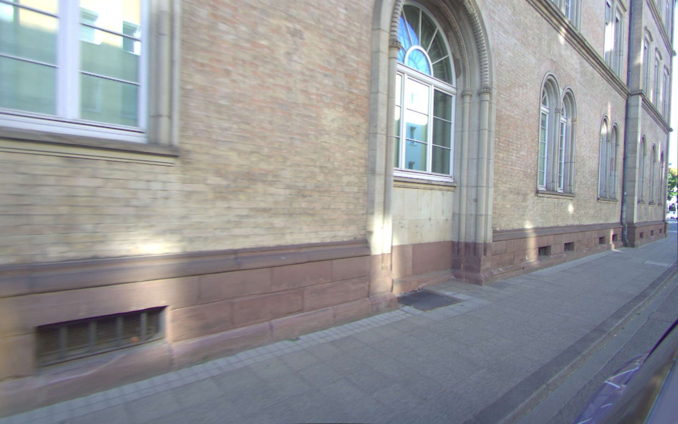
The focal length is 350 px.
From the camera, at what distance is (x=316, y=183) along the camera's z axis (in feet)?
12.8

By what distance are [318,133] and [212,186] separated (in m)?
1.35

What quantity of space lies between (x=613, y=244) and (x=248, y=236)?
14034 mm

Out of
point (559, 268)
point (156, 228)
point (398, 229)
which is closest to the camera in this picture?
point (156, 228)

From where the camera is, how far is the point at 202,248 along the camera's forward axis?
10.2 feet

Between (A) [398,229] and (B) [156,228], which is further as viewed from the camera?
(A) [398,229]

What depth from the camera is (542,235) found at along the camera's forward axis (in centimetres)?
817

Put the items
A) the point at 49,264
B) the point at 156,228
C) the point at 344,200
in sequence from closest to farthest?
1. the point at 49,264
2. the point at 156,228
3. the point at 344,200

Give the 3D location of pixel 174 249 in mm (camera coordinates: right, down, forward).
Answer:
(-1353, 340, 2959)

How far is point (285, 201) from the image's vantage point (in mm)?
3662

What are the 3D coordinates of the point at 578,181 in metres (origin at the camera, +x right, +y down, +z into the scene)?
(7.00, -0.74, 10.05)

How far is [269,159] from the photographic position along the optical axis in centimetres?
353

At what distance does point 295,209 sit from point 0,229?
2.29 meters

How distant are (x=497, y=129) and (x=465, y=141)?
82cm

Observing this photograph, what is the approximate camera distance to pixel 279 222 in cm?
363

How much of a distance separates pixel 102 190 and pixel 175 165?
560 millimetres

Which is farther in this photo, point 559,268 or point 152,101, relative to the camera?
point 559,268

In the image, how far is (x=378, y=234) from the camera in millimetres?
4486

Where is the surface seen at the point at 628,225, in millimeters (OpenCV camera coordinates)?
(11516, 653, 13719)

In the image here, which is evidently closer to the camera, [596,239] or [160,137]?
[160,137]

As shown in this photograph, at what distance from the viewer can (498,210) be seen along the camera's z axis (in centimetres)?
684

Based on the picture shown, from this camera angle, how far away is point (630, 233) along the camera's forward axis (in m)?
13.7

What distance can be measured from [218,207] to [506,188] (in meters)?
5.93
